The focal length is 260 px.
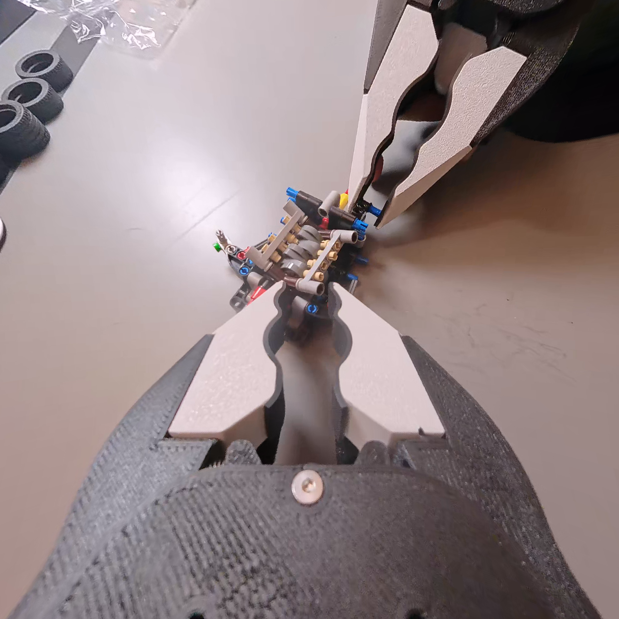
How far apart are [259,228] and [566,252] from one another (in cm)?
22.4

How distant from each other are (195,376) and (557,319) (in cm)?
21.8

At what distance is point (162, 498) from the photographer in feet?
0.16

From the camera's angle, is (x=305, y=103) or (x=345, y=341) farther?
(x=305, y=103)

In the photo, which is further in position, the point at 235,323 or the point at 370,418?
the point at 235,323

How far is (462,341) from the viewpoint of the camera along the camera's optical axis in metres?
0.17

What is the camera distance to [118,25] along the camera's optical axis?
278 millimetres

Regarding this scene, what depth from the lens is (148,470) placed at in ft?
0.18

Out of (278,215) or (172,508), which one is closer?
(172,508)

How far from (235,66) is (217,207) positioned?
0.573ft

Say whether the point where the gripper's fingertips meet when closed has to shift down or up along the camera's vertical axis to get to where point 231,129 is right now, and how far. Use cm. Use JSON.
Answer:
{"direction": "up", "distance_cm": 14.8}

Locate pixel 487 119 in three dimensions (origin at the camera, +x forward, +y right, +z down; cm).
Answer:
(13.7, 9.4, -10.1)

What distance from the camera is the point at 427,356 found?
3.40 inches

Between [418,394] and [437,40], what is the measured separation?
177 millimetres

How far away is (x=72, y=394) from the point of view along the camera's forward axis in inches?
6.37

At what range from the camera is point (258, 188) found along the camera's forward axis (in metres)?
0.21

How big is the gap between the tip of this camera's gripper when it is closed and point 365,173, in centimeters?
7.8

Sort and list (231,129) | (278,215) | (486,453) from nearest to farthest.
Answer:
1. (486,453)
2. (278,215)
3. (231,129)

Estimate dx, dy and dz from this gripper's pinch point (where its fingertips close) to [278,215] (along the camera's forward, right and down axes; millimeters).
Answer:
(51, -24, -59)

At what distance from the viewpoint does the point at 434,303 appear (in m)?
0.18

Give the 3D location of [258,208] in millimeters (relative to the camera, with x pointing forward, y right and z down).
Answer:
(206, -41, -80)

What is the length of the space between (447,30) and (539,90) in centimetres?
13.5

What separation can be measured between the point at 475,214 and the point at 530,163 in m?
0.07

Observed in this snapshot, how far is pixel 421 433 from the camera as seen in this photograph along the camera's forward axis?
0.06m

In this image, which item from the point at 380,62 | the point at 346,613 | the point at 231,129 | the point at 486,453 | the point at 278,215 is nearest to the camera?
the point at 346,613

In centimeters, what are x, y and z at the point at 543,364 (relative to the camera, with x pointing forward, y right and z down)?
(16.1, 14.5, 3.4)

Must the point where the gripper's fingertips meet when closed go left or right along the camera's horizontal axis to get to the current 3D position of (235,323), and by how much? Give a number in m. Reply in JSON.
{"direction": "left", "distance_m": 0.029}
